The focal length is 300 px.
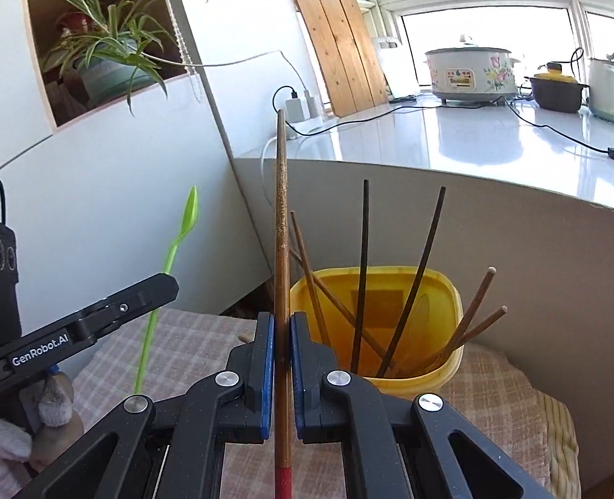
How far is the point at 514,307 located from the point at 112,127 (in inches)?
25.80

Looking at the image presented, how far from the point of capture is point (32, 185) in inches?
12.87

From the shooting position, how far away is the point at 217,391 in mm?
71

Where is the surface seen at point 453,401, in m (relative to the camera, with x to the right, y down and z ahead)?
(0.156, 0.157, 0.254)

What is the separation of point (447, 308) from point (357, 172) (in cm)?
21.9

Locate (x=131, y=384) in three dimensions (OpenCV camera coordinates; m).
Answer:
(-0.257, 0.205, 0.354)

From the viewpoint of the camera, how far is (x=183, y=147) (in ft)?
1.67

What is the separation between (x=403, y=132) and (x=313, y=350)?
463 mm

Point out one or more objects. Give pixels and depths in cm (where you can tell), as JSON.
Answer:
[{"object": "yellow tub", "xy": [437, 290], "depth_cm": 22.6}, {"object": "red-tipped chopstick", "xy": [280, 213]}]

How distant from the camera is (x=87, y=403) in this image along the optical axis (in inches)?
12.65

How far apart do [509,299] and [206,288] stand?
1.882 ft

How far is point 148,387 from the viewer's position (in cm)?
34.7

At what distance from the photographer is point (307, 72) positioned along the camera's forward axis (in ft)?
2.10

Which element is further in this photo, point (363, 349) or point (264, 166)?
point (264, 166)

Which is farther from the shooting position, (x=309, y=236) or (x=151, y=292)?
(x=309, y=236)

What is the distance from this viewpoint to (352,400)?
2.67 inches

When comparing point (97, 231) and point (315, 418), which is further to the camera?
point (97, 231)

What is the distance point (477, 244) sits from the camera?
0.29 metres
